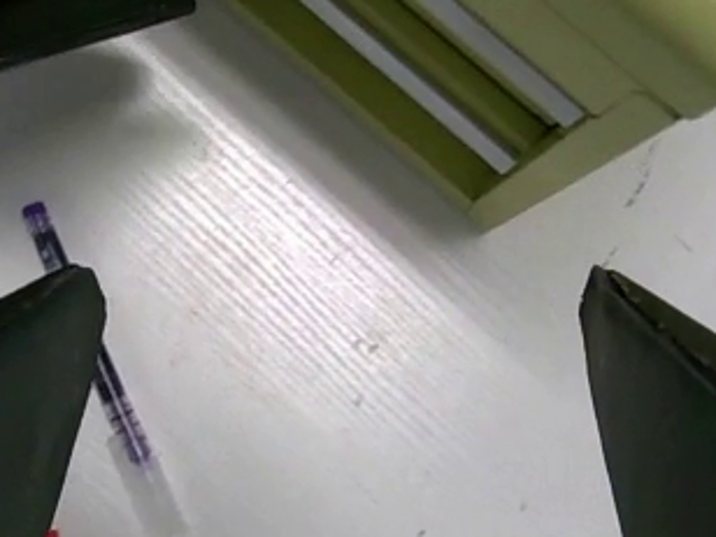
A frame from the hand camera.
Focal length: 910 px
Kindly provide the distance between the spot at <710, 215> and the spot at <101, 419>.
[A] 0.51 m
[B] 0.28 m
B
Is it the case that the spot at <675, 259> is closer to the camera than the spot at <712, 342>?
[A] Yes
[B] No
B
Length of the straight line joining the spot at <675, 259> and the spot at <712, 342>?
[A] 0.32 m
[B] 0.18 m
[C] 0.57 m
A
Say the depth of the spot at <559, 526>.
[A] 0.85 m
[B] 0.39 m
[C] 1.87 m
B
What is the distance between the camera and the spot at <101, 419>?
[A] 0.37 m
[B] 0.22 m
A
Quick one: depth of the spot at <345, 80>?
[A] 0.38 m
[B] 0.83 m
A
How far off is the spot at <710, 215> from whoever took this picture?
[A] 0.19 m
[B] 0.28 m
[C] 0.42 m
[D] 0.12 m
C
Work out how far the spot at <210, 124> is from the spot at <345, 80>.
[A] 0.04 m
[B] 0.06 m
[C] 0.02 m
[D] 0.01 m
B
